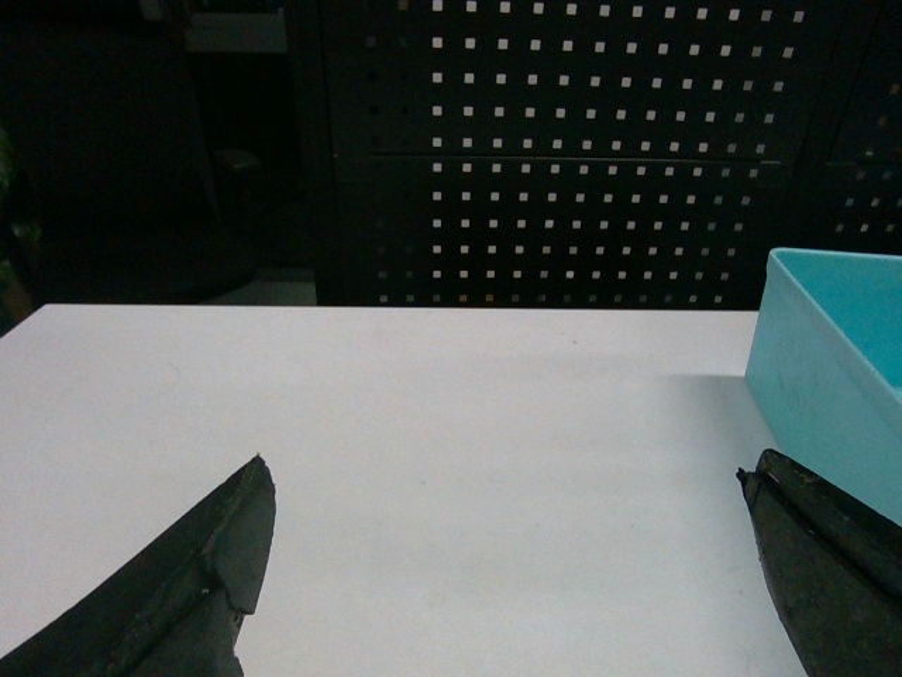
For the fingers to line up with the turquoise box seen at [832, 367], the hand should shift one hundred ninety-eight millimetres to the right.
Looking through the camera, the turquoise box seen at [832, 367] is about three hundred eighteen millimetres away.
